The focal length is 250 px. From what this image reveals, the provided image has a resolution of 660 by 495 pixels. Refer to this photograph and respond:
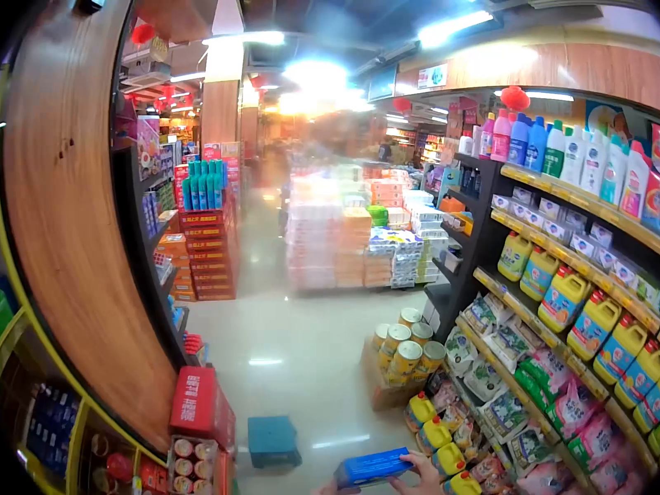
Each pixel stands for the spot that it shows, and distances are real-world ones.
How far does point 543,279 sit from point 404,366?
0.93 metres

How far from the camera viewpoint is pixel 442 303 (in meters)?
1.31

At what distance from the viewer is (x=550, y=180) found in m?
0.65

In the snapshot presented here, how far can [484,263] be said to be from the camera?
106.7cm

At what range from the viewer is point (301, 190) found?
2282 millimetres

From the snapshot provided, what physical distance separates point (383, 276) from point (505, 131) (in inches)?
75.33

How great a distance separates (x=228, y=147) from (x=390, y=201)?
96.94 inches

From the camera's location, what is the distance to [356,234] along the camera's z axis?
228.0 centimetres

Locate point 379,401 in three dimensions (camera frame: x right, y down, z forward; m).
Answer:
(0.310, 0.995, 1.397)

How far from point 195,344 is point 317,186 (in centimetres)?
171.1

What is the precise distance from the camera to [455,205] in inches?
188.57

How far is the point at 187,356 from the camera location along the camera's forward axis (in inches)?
43.73

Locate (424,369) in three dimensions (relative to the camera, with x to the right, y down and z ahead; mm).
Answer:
(539, 712, 1277)

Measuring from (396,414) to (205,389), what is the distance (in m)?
1.15

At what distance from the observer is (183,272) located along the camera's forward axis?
2265mm

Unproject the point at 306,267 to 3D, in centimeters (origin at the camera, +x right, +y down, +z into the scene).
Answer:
(-21.3, 18.0, 226.5)

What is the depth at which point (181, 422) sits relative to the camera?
76.3 centimetres

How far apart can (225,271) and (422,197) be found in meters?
2.26
